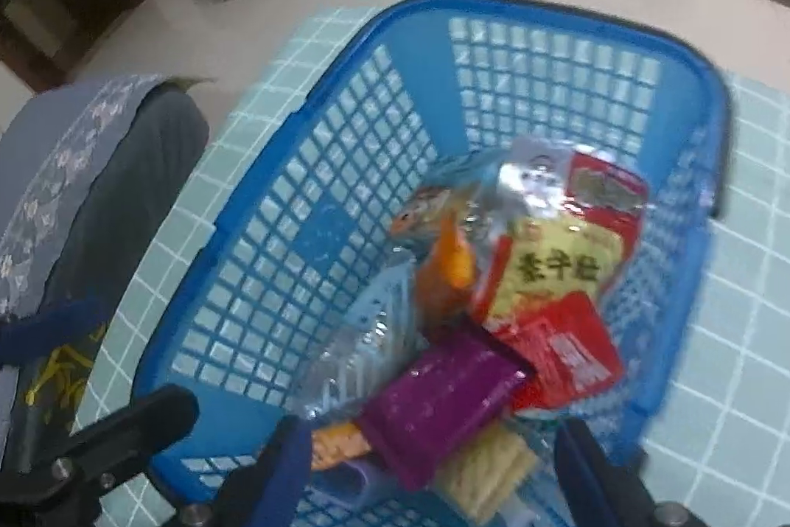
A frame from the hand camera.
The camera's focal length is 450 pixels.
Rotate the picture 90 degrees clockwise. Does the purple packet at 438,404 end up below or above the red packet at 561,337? above
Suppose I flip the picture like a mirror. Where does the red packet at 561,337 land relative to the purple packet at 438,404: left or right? left
